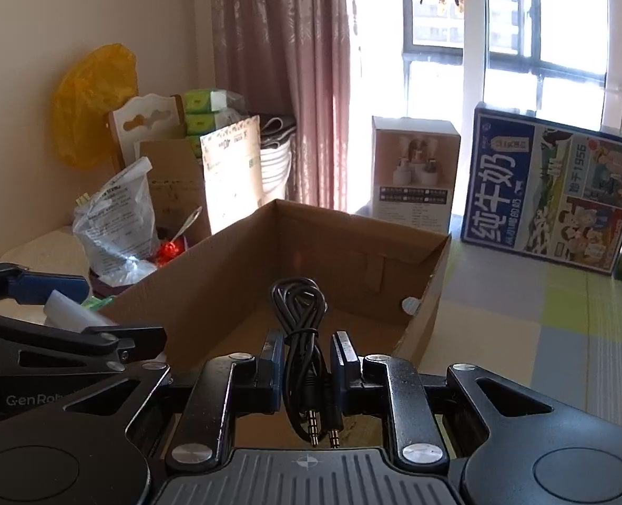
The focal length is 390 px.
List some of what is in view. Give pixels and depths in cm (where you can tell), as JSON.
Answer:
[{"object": "worktop", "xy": [570, 328], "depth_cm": 42.1}, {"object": "coiled black audio cable", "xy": [303, 346]}]

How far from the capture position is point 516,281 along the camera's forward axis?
0.522m

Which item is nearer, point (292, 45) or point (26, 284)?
point (26, 284)

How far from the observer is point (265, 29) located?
5.168ft

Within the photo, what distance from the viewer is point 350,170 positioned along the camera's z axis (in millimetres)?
1668

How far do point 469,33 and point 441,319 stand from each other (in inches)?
55.48

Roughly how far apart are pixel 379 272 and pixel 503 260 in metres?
0.268

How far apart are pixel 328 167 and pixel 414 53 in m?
1.754

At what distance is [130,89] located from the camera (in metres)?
1.263

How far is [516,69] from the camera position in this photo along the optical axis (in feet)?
5.952

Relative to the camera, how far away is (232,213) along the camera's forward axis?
1.291 meters

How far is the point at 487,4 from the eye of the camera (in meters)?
1.255

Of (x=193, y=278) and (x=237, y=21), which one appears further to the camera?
(x=237, y=21)

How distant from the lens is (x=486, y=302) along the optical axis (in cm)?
48.5

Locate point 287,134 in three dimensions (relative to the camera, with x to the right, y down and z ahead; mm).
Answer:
(-95, -472, 1530)

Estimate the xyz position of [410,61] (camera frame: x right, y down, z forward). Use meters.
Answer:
(0.794, -1.513, 2.796)

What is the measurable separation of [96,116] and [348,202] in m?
1.117

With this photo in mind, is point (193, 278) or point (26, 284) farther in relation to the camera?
point (193, 278)
